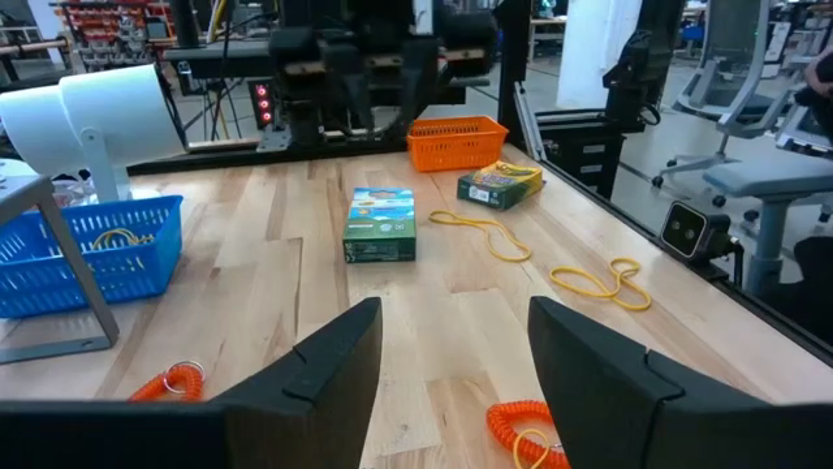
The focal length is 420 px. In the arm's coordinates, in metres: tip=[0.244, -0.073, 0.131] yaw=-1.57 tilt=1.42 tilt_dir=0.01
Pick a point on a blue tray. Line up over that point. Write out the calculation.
Blue tray: pixel (132, 267)
Where the gripper would land: below the picture
Error right in the picture ~ -0.260 m
Error up in the picture ~ 0.212 m
Picture right, in the arm's axes = (cos(yaw), sin(yaw)) = (cos(-1.57), sin(-1.57)) = (0.001, -1.000)
Picture up, in the arm's axes = (-sin(yaw), cos(yaw)) = (1.000, 0.001)
Move = error right * picture right + error up * picture up = -0.260 * (0.001, -1.000) + 0.212 * (1.000, 0.001) = (0.212, 0.260) m
Goal = tip + move = (0.244, -0.073) + (0.212, 0.260) = (0.456, 0.187) m
Distance to move = sqrt(0.212**2 + 0.260**2) = 0.335 m
Lined up before moving (within 0.02 m)? 0.335 >= 0.02, so no
